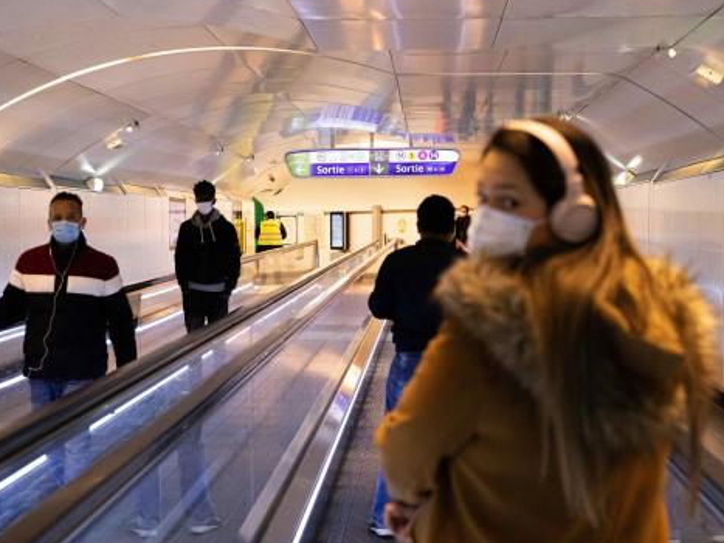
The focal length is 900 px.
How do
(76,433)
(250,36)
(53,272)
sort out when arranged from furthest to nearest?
(250,36)
(53,272)
(76,433)

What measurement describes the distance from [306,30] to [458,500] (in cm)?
690

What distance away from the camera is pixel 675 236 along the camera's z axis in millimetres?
10543

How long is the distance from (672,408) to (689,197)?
9.20m

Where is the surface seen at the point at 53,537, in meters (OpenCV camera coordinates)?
(-0.65, 0.56, 1.85)

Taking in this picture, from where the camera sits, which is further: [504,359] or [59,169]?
[59,169]

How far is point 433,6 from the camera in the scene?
684 centimetres

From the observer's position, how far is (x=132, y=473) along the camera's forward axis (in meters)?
2.43

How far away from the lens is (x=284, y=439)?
17.1 feet

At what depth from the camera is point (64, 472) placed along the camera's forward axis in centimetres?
279

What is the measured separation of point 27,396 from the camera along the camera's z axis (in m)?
7.51

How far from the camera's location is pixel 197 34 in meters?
9.01

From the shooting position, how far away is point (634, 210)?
486 inches

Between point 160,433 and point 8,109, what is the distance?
7746mm

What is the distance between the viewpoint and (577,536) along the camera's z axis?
1382 millimetres

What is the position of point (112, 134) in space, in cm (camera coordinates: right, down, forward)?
(-348, -191, 1239)

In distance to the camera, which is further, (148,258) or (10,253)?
(148,258)

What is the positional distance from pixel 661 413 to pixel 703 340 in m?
0.15

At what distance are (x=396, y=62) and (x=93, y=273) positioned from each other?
6321mm

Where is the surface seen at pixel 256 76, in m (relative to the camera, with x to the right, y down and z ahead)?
(-1.39, -2.57, 11.84)

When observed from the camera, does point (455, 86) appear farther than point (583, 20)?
Yes

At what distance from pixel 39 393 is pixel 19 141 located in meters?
7.15

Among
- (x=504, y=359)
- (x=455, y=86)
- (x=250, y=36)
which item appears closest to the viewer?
(x=504, y=359)
